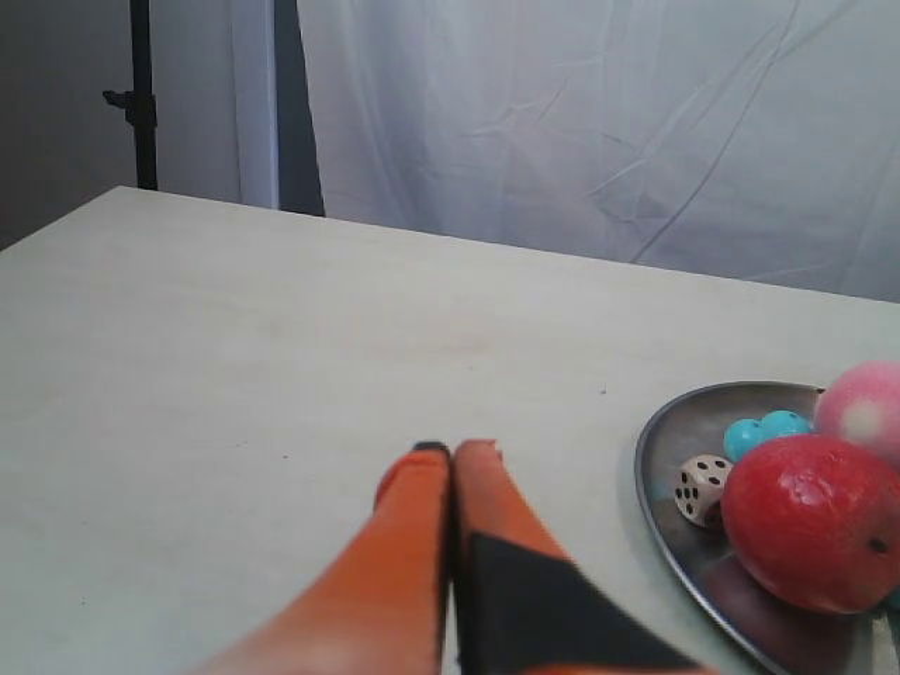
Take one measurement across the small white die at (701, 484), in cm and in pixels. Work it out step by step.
True size ~ 3.7 cm
Opposite edges: (690, 521), (710, 455)
Size in the image = sqrt((710 - 690)**2 + (521 - 455)**2) = 69 px
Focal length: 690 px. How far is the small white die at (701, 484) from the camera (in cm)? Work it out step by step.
Distance = focal length * true size / size in the image = 690 * 3.7 / 69 = 37.0 cm
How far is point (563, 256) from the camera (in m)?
0.686
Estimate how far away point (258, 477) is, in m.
0.383
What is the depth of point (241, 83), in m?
1.044
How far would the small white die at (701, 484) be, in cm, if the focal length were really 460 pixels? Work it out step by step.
Distance = focal length * true size / size in the image = 460 * 3.7 / 69 = 24.7 cm
